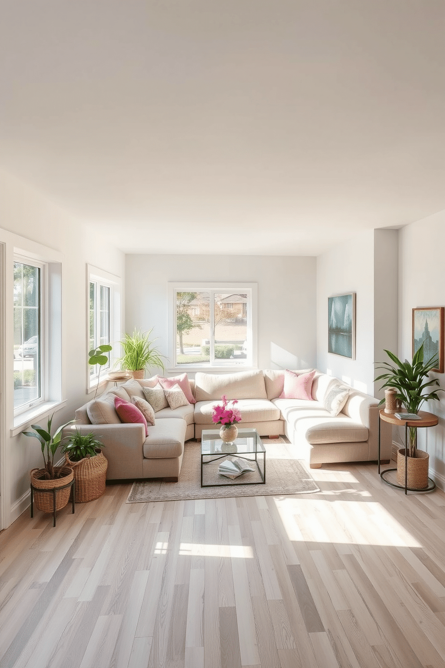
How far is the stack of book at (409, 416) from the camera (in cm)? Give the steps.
Endpoints: (394, 416), (421, 417)
Real size: about 24.1 cm
Apparent size = sqrt((421 - 394)^2 + (417 - 416)^2) = 27 px
Focal length: about 400 px
Distance = focal length * real size / apparent size = 400 * 24.1 / 27 = 357.0 cm
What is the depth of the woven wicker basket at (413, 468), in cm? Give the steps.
Endpoints: (417, 449), (417, 488)
Real size: about 35.7 cm
Apparent size = 488 - 449 = 39 px
Distance = focal length * real size / apparent size = 400 * 35.7 / 39 = 366.2 cm
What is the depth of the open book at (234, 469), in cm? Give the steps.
Endpoints: (219, 473), (248, 462)
Real size: about 31.1 cm
Apparent size = sqrt((248 - 219)^2 + (473 - 462)^2) = 31 px
Distance = focal length * real size / apparent size = 400 * 31.1 / 31 = 401.3 cm
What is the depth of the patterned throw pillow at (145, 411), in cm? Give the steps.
Endpoints: (132, 395), (154, 425)
Real size: about 39.6 cm
Apparent size = sqrt((154 - 132)^2 + (425 - 395)^2) = 37 px
Distance = focal length * real size / apparent size = 400 * 39.6 / 37 = 428.1 cm
